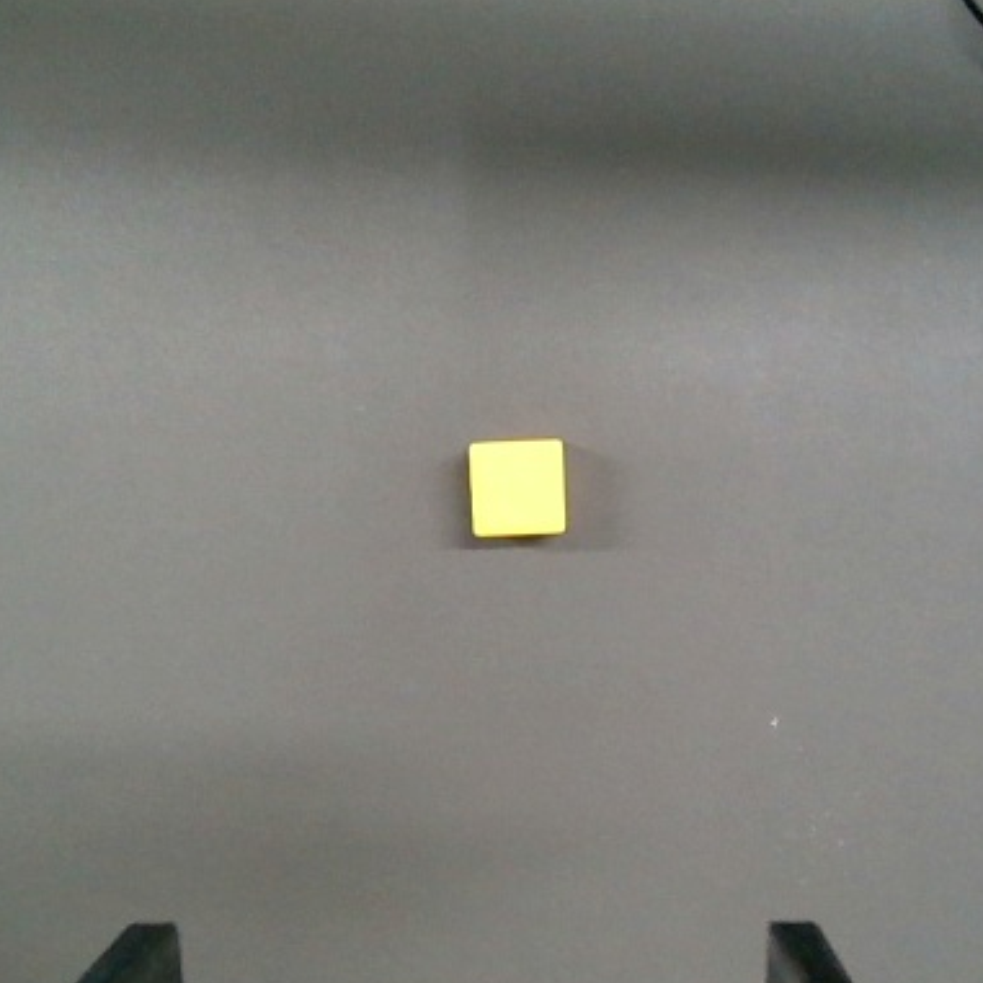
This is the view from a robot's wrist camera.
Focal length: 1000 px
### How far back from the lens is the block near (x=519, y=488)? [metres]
0.538 metres

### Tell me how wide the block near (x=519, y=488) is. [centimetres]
5.4 centimetres

